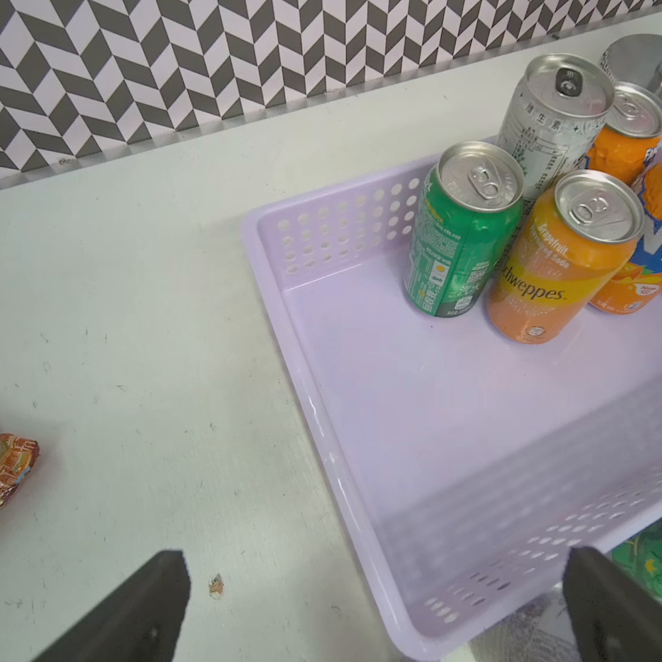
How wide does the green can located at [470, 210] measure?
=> 6 cm
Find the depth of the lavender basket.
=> 29 cm
